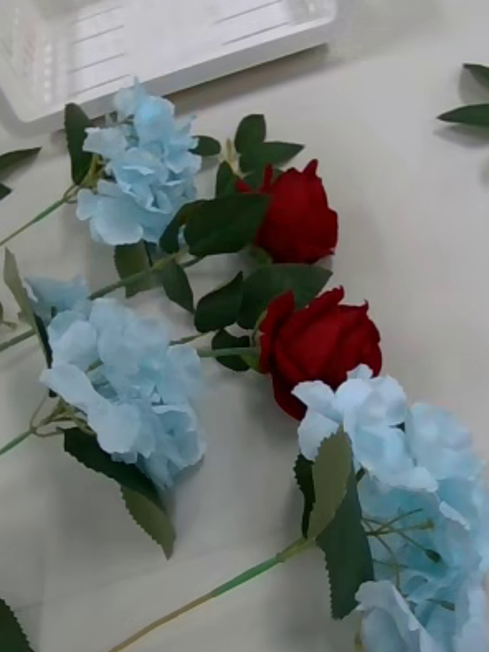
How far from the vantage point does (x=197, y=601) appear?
377 mm

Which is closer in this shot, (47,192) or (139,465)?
(139,465)

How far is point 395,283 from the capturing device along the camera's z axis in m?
0.488

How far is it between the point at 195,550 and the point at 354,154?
0.363 metres

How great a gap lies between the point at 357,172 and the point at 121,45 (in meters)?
0.366

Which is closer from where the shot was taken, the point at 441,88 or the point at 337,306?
the point at 337,306

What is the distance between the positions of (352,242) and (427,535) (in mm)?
263

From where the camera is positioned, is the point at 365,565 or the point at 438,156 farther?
the point at 438,156

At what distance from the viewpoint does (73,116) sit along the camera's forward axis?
59.8 centimetres

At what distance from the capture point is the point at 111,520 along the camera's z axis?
425 mm

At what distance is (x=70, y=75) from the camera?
75.7 cm

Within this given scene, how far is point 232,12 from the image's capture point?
2.449 feet

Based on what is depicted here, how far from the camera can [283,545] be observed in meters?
0.390

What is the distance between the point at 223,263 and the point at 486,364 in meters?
0.219

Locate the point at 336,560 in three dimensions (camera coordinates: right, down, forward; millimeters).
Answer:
(37, 94, 254)

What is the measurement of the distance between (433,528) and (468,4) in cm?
55.9

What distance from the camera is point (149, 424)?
0.387 m

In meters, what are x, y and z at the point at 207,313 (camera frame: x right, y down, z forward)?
(-0.027, -0.008, 0.470)

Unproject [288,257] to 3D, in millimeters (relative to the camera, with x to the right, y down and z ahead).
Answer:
(33, -51, 498)

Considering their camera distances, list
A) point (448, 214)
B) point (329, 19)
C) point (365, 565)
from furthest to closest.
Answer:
point (329, 19) → point (448, 214) → point (365, 565)

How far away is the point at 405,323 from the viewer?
0.466 metres

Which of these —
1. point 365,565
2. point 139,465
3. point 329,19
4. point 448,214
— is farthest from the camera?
point 329,19

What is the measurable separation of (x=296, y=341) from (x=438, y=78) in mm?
344
